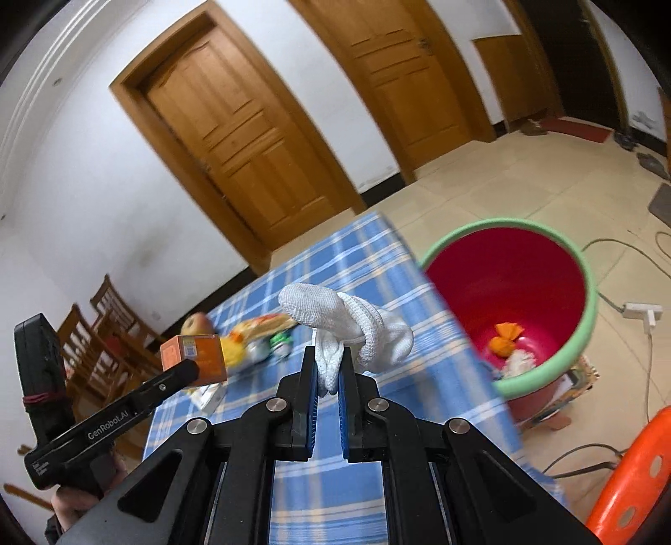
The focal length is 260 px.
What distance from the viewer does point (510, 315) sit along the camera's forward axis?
392 millimetres

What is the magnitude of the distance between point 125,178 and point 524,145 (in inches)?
117.53

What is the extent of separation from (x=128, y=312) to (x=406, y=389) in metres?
2.151

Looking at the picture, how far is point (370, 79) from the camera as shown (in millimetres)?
1443

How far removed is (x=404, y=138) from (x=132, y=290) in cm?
267.8

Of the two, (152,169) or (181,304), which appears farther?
(181,304)

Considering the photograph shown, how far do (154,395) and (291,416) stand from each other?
0.120m

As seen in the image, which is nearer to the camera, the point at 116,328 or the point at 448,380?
the point at 448,380

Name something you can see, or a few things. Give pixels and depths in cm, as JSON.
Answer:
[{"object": "woven plaid tablecloth", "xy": [377, 260], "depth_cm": 35.9}, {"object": "white knitted cloth glove", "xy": [356, 331], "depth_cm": 12.4}, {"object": "glossy red plastic bucket", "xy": [541, 268], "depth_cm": 27.7}]

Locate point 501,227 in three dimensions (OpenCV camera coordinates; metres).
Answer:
(0.235, -0.082, 0.294)

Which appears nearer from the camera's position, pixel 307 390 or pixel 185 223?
pixel 307 390

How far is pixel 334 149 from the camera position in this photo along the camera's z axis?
155.9 cm

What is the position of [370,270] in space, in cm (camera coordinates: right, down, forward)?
(5.5, -2.2, 35.1)

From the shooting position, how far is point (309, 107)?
1369mm

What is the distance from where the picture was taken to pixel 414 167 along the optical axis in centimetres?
189.1

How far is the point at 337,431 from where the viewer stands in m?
0.208

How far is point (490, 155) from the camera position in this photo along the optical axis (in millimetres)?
1459

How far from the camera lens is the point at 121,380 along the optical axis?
3.580ft
